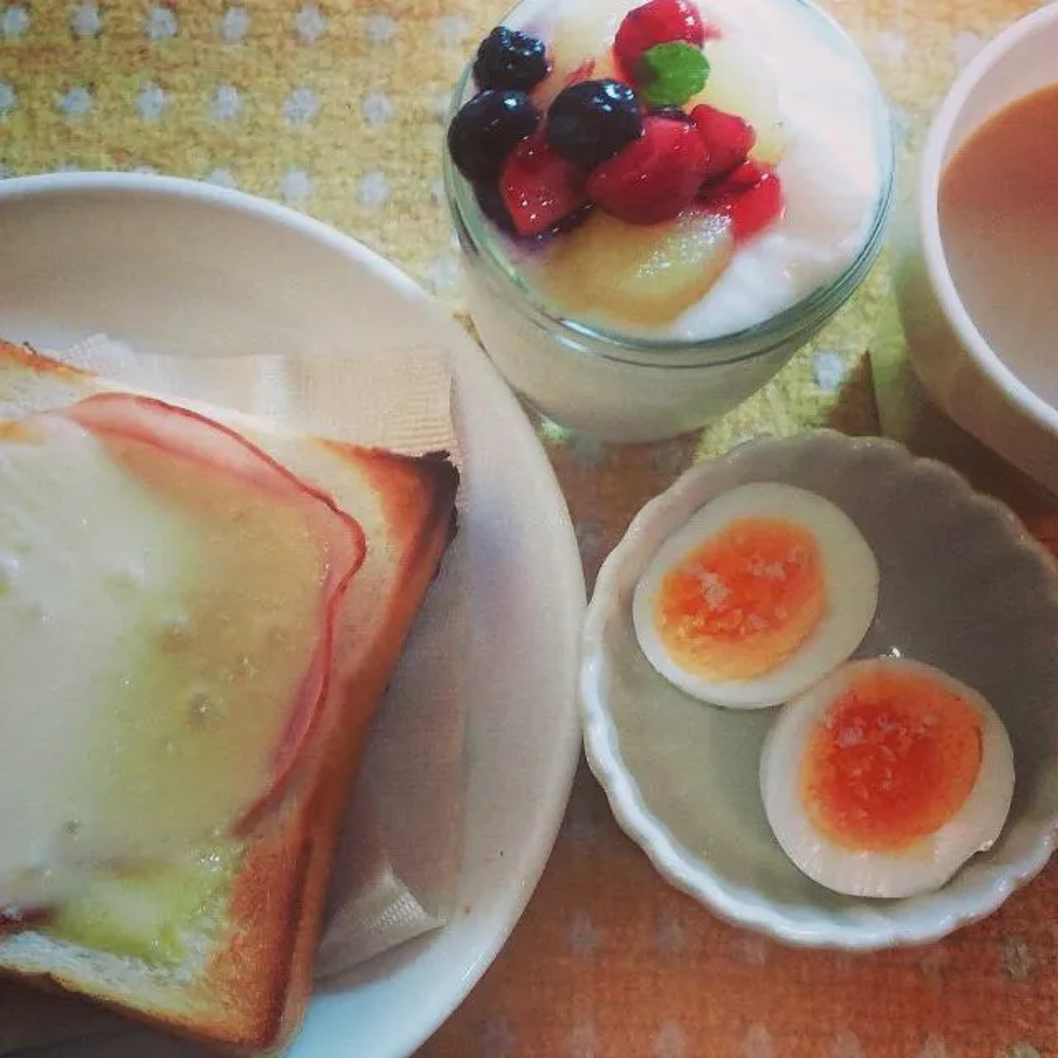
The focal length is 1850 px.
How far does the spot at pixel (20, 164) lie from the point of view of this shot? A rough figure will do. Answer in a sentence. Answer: I'd say 16 inches.
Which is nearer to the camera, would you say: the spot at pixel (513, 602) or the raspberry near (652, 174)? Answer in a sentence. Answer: It's the raspberry near (652, 174).
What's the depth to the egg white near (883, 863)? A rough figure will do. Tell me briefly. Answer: 13 inches, roughly.
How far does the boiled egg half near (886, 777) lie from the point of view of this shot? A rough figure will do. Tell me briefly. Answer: Maybe 14 inches.
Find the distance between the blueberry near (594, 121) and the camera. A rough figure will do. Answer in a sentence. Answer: Its depth is about 12 inches.
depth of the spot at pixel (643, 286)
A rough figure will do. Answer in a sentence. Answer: I'd estimate 12 inches.
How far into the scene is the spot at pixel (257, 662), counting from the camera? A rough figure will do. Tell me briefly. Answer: About 13 inches.
